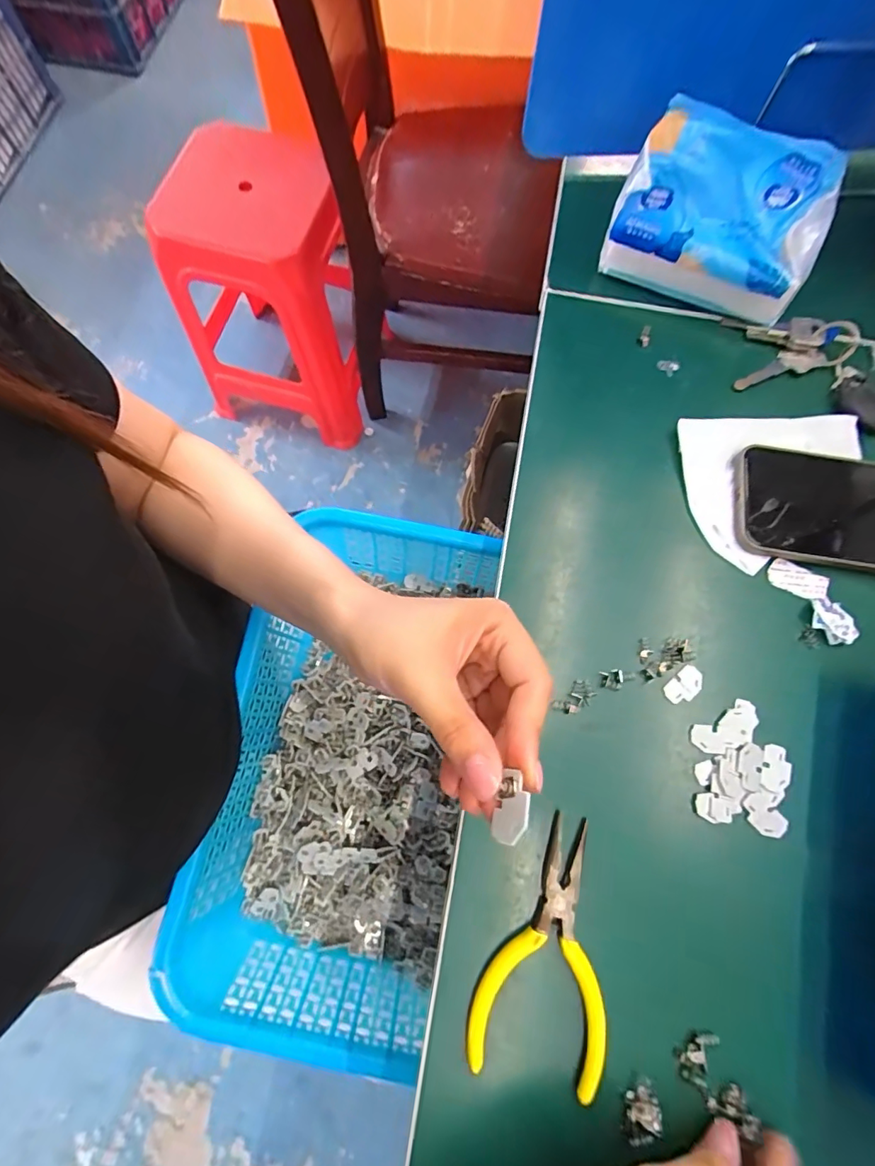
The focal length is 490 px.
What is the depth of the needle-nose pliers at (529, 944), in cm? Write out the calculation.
Opposite edges: (555, 812), (481, 1070)
Real size across the line of sight ≈ 14.2 cm
Size in the image = sqrt((555 - 481)^2 + (1070 - 812)^2) = 268 px
Depth = focal length * real size / size in the image = 490 * 14.2 / 268 = 26.0 cm
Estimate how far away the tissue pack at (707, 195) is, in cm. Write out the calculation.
Opposite edges: (625, 180), (822, 247)
Real size across the line of sight ≈ 14.7 cm
Size in the image = sqrt((822 - 625)^2 + (247 - 180)^2) = 208 px
Depth = focal length * real size / size in the image = 490 * 14.7 / 208 = 34.6 cm
